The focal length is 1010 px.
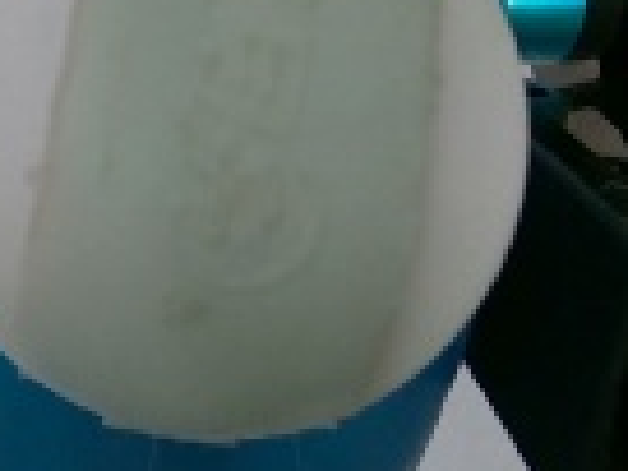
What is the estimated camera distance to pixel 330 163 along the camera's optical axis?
0.067 metres

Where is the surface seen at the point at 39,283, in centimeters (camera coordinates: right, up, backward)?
(-1.8, -0.3, -6.6)

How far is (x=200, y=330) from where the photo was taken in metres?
0.068

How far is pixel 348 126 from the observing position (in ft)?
0.219

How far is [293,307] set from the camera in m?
0.069

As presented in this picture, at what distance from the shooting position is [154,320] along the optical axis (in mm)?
67

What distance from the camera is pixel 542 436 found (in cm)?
9.7

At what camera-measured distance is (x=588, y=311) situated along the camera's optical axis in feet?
0.292

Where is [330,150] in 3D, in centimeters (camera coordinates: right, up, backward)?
(0.1, 0.6, -6.7)

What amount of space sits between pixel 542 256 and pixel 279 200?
0.122ft

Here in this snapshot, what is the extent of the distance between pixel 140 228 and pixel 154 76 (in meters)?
0.010

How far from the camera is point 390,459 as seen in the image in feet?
0.318

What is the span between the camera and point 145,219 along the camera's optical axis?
0.065 metres

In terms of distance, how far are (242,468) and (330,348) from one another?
21 millimetres

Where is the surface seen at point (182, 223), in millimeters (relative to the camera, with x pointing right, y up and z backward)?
(-9, 1, -66)

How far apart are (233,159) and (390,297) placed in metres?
0.014
